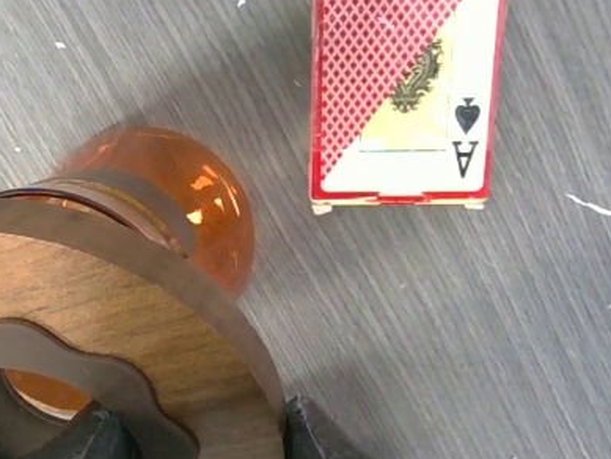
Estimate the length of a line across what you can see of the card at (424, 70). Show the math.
Real span ≈ 6.4 cm
Endpoints: (314, 68), (497, 72)
Span in the image = √((497 - 314)² + (72 - 68)²) = 183 px
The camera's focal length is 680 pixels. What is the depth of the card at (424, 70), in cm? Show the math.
Distance = focal length · real span / span in the image = 680 · 6.4 / 183 = 23.8 cm
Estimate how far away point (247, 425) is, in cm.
12.6
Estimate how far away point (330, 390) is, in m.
0.302
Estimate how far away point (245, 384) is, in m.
0.121
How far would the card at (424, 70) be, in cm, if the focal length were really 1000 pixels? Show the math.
Distance = focal length · real span / span in the image = 1000 · 6.4 / 183 = 35.0 cm
